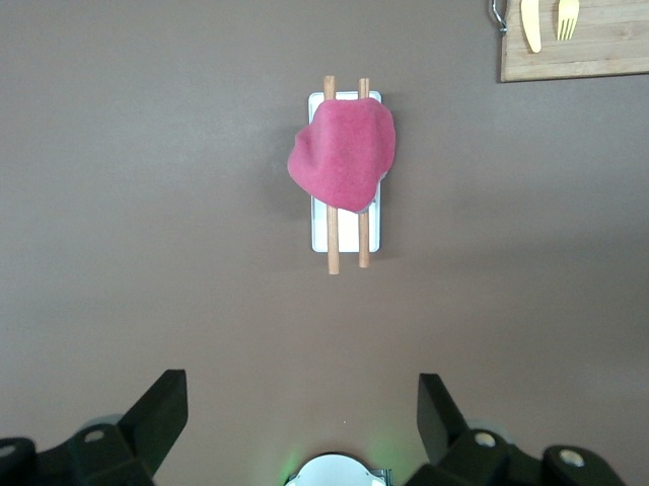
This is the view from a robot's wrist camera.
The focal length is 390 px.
Query: is the fabric at pixel (341,157) thinner than 7 cm across
Return a boolean.
Result: false
